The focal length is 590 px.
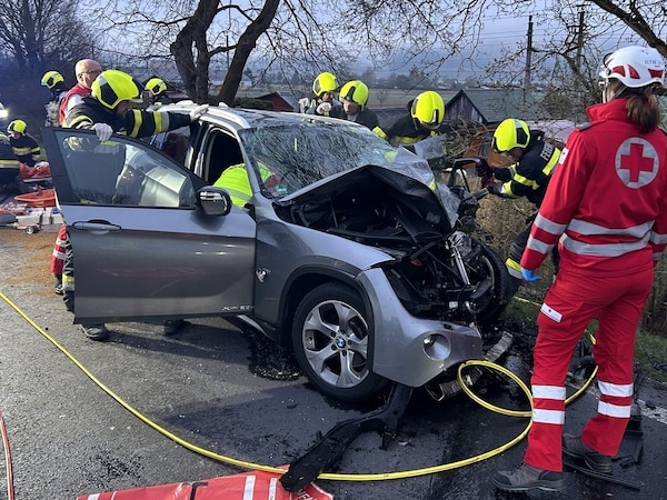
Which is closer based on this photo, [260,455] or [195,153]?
[260,455]

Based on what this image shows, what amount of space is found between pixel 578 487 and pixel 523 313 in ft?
7.84

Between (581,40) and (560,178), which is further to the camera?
(581,40)

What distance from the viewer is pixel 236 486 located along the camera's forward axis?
2.77m

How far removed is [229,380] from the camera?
4.11 meters

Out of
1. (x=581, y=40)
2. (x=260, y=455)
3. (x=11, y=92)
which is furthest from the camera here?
(x=11, y=92)

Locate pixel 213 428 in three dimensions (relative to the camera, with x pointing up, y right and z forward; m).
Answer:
(-1.07, -0.71, 3.53)

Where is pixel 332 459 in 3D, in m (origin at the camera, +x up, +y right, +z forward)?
(-1.06, 0.00, 2.96)

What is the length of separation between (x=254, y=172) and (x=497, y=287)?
1897 millimetres

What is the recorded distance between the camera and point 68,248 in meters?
4.31

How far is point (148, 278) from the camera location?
389cm

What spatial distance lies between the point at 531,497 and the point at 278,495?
49.7 inches

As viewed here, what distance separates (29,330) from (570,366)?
4284 millimetres

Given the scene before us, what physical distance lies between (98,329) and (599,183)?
383cm

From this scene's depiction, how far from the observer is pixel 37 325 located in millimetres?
4911

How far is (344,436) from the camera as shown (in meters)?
3.17

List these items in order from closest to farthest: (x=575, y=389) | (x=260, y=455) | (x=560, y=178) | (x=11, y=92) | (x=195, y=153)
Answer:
(x=560, y=178) < (x=260, y=455) < (x=575, y=389) < (x=195, y=153) < (x=11, y=92)

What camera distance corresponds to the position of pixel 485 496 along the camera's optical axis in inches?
115

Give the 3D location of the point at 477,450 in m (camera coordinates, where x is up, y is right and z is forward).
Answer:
(-1.14, 0.82, 3.29)

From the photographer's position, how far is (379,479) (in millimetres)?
3015

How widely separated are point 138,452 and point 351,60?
10099 mm

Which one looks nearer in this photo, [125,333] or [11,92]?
[125,333]

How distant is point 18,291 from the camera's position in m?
5.83
